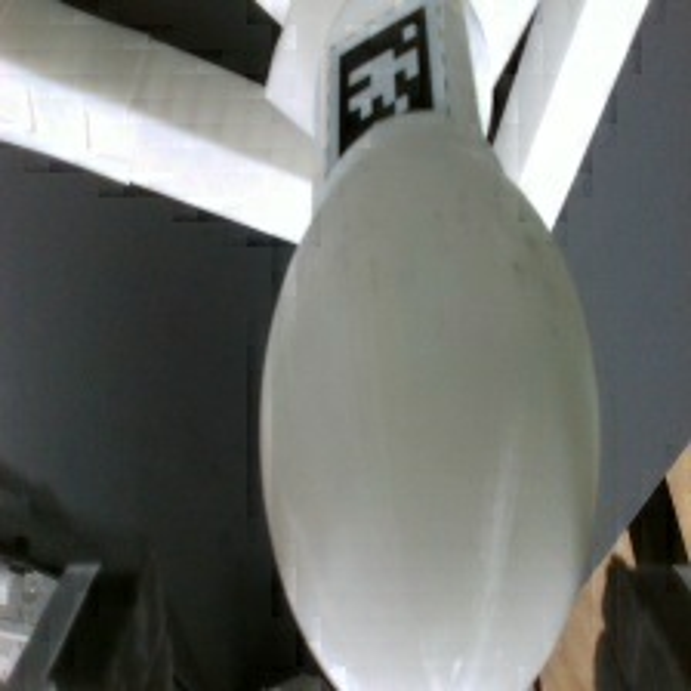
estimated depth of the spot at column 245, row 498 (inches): 13.9
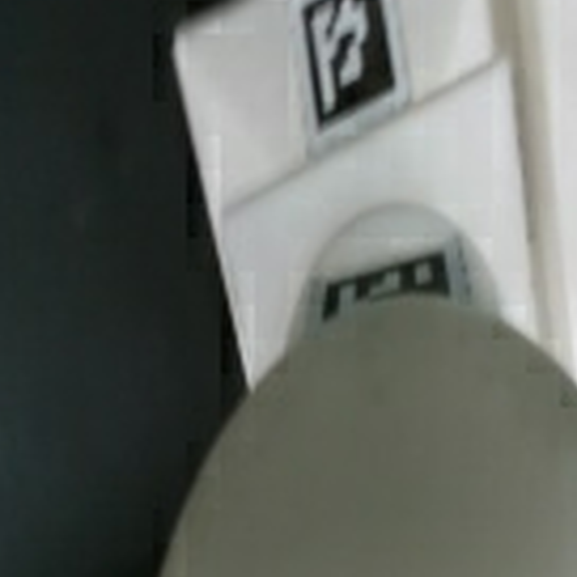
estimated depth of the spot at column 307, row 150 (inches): 6.5
